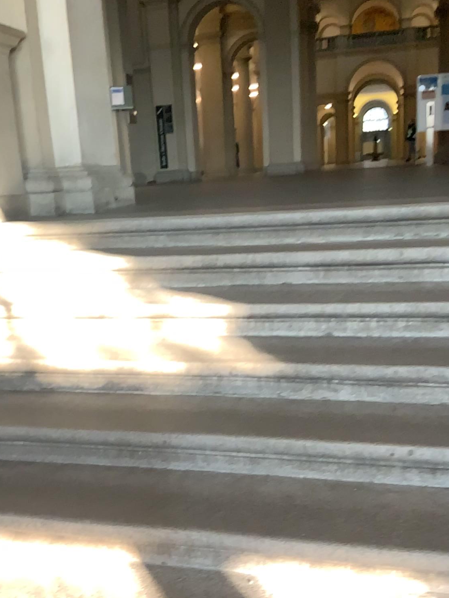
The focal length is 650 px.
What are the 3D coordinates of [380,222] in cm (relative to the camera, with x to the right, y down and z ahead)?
(68, -33, 284)

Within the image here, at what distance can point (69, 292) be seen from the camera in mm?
2818

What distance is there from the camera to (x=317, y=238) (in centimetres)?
282

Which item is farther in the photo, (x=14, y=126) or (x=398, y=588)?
(x=14, y=126)

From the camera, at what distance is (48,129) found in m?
3.80

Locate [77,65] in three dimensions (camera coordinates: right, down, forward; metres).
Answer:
(-0.88, -1.40, 3.87)

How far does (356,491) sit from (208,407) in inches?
22.4

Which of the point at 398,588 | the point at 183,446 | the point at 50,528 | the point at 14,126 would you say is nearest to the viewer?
the point at 398,588

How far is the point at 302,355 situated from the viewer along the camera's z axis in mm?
2317

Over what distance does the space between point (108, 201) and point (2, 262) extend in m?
1.07

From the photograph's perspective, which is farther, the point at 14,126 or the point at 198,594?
the point at 14,126

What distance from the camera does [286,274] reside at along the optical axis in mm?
2729

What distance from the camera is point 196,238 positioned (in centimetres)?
294

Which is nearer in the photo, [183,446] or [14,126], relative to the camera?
[183,446]

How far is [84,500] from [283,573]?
63cm

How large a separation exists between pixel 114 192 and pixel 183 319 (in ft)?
5.78

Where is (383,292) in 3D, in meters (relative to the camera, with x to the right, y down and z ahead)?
(0.61, -0.03, 2.52)

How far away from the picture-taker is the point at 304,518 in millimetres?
1750

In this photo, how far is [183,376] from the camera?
7.62ft

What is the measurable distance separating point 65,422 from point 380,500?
107 centimetres

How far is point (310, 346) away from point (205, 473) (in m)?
0.62

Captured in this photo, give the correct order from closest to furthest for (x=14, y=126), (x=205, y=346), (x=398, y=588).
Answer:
(x=398, y=588), (x=205, y=346), (x=14, y=126)

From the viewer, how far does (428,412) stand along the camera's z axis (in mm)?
2050
